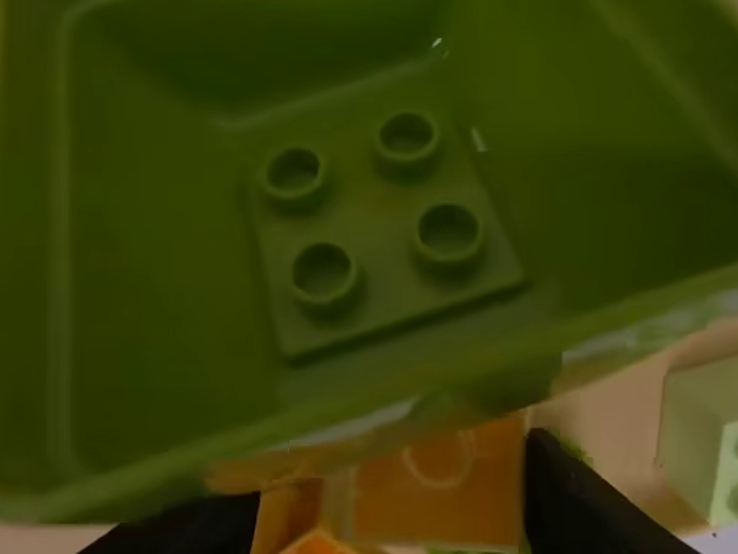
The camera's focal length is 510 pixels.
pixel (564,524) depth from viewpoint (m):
0.070
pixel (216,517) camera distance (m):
0.070
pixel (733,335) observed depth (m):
0.116
